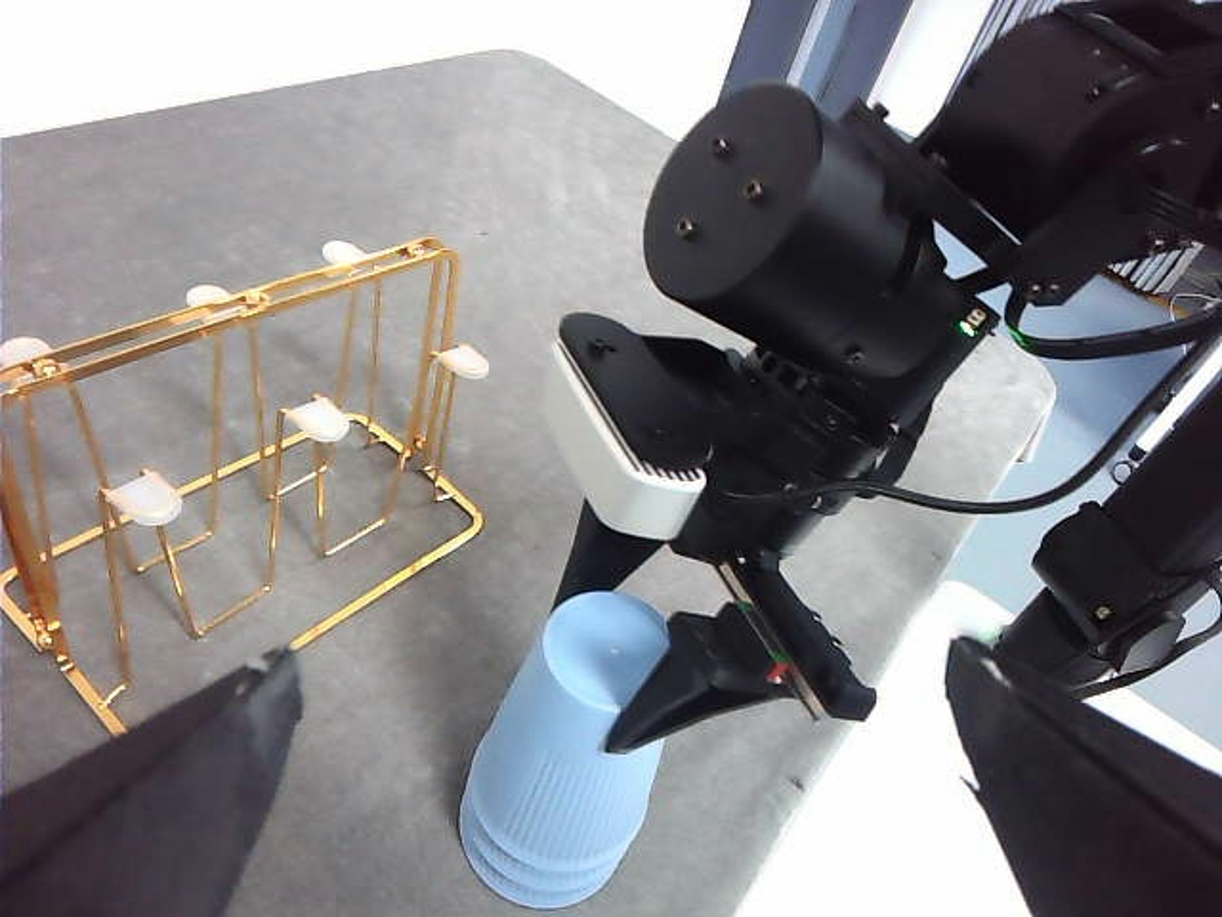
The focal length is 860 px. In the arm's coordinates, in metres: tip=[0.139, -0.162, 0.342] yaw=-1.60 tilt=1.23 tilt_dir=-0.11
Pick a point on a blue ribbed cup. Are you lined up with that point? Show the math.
Blue ribbed cup: pixel (554, 807)
Going straight down, the gripper lands: below the picture
Gap right in the picture ≈ 0.023 m
Gap up in the picture ≈ 0.105 m
Picture right, in the arm's axes = (cos(yaw), sin(yaw)) = (cos(-1.60), sin(-1.60)) = (-0.029, -1.000)
Picture up, in the arm's axes = (-sin(yaw), cos(yaw)) = (1.000, -0.029)
Move = gap right × picture right + gap up × picture up = 0.023 × (-0.029, -1.000) + 0.105 × (1.000, -0.029) = (0.104, -0.026) m
Goal = tip + move = (0.139, -0.162) + (0.104, -0.026) = (0.243, -0.188) m
Distance to move = √(0.104² + (-0.026)²) = 0.107 m
Lined up (within 0.02 m)? 0.107 ≥ 0.02, so no
